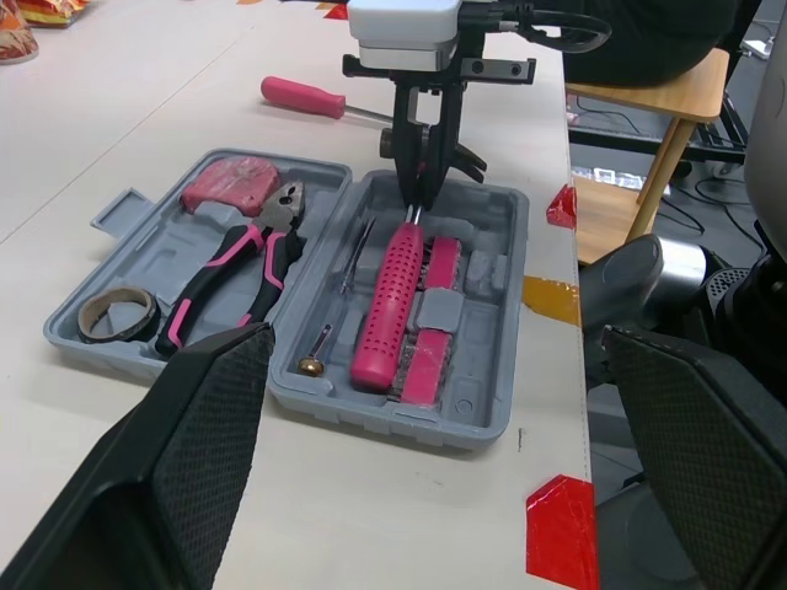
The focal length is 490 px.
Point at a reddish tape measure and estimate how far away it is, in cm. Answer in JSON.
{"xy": [233, 187], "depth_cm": 34.9}
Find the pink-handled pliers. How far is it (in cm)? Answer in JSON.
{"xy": [233, 266], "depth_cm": 29.2}
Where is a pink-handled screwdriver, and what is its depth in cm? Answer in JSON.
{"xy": [303, 96], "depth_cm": 45.6}
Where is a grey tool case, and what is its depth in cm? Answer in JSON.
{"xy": [407, 417], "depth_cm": 23.1}
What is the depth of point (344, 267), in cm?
30.4
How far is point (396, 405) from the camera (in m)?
0.236
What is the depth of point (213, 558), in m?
0.071
